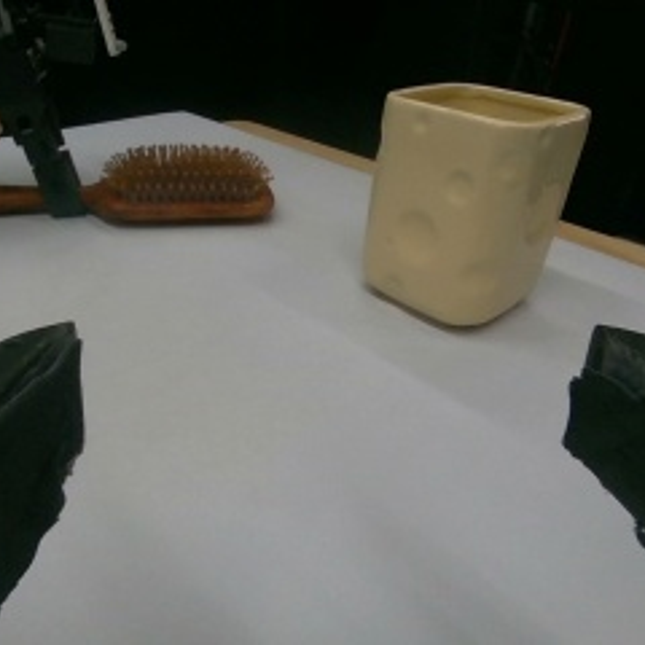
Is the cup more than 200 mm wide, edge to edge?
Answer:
no
